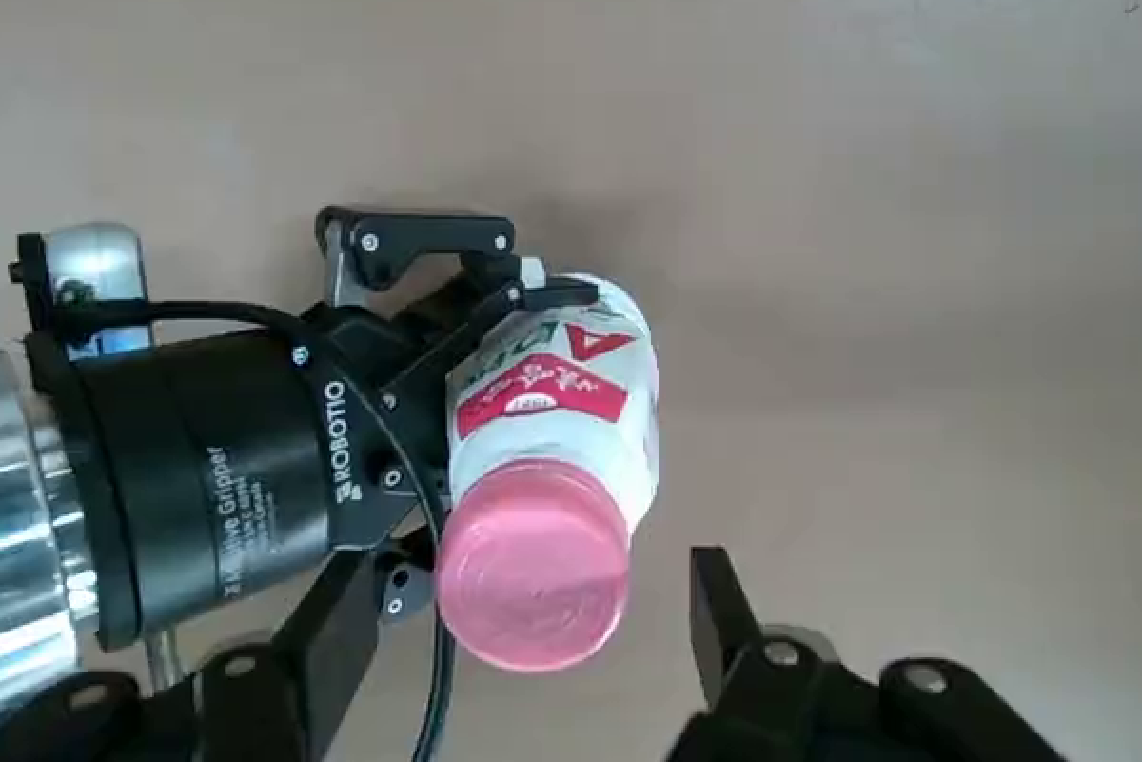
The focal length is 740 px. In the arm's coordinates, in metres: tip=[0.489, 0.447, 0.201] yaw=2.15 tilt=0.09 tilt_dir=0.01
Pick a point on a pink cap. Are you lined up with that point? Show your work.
Pink cap: at (533, 562)
Spot straight below the gripper: (537, 568)
Offset right in the image ≈ 0.001 m
Offset up in the image ≈ 0.004 m
Image right, in the arm's axes = (cos(yaw), sin(yaw)) = (cos(2.15), sin(2.15)) = (-0.547, 0.837)
Image up, in the arm's axes = (-sin(yaw), cos(yaw)) = (-0.837, -0.547)
Move = offset right × image right + offset up × image up = 0.001 × (-0.547, 0.837) + 0.004 × (-0.837, -0.547) = (-0.004, -0.001) m
New position = tip + move = (0.489, 0.447) + (-0.004, -0.001) = (0.485, 0.446) m
Length of the move = √((-0.004)² + (-0.001)²) = 0.004 m
Lined up (within 0.02 m)? 0.004 < 0.02, so yes
